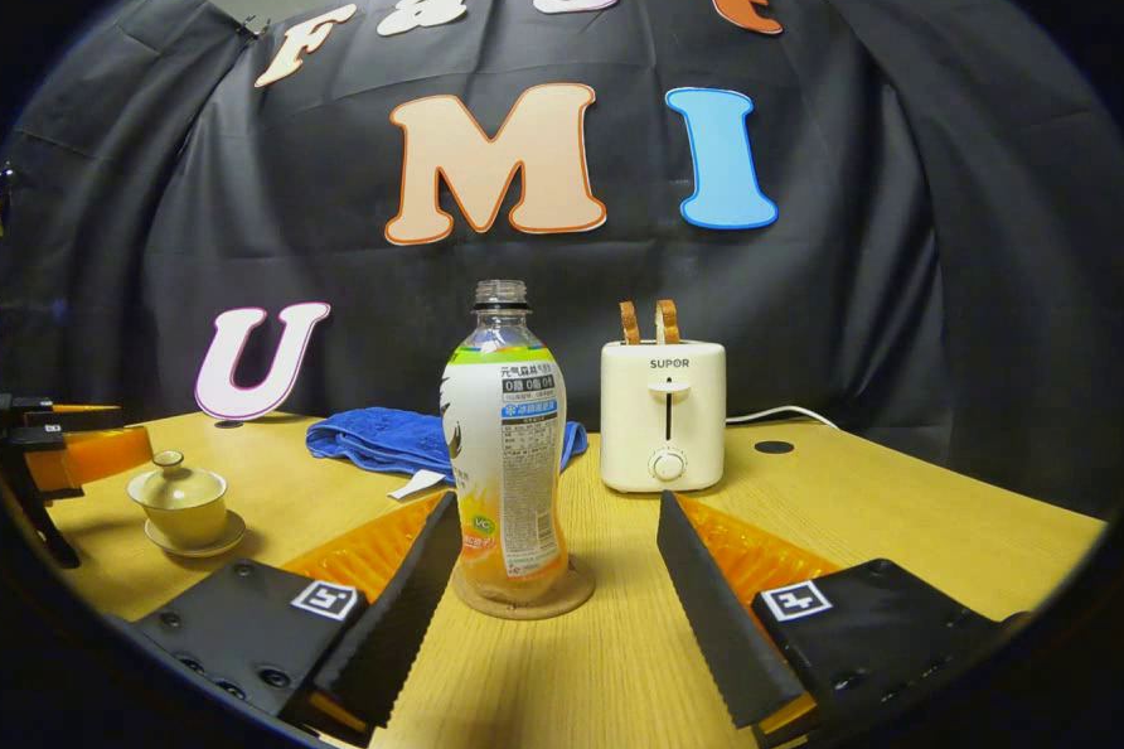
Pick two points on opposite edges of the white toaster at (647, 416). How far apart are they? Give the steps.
Physical size ≈ 12.3 cm
Opposite edges: (601, 416), (725, 416)
Apparent size = 725 - 601 = 124 px
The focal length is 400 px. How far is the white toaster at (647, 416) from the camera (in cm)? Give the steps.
Distance = focal length * physical size / apparent size = 400 * 12.3 / 124 = 39.7 cm
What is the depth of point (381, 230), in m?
0.748
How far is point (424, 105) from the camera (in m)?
0.672
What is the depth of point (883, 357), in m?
0.620
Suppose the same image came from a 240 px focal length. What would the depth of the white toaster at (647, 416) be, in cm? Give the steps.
Distance = focal length * physical size / apparent size = 240 * 12.3 / 124 = 23.8 cm
